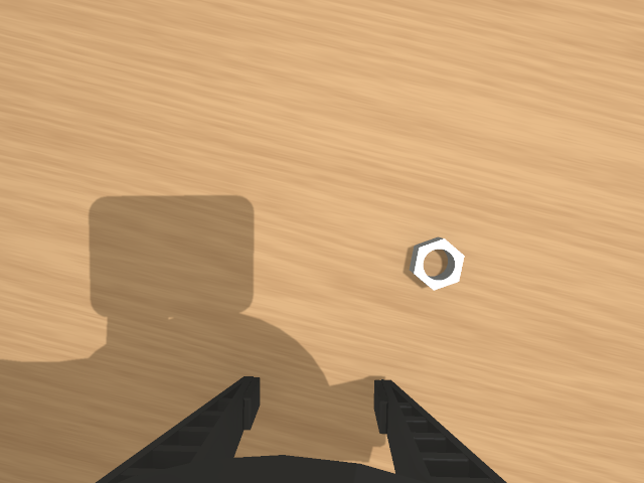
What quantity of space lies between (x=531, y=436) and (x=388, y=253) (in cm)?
7.2

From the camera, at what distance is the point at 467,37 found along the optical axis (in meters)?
0.112

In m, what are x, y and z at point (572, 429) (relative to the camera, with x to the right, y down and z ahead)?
(0.076, 0.057, 0.122)

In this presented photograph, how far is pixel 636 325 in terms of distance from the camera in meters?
0.119

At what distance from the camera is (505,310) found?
0.390ft

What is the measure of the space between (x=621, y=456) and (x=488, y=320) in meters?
0.059

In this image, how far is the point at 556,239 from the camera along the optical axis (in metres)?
0.117

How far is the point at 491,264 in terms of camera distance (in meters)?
0.118

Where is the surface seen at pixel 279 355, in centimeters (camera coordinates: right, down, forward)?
(-1.3, 3.5, 12.1)

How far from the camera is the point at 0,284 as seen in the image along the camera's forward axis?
12.1cm

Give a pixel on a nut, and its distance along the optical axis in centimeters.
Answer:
[451,267], 11.4 centimeters

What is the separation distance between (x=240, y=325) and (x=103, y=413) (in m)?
0.052

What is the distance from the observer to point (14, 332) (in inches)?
4.81

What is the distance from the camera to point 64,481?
0.414 feet

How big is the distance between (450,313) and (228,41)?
10.2 centimetres
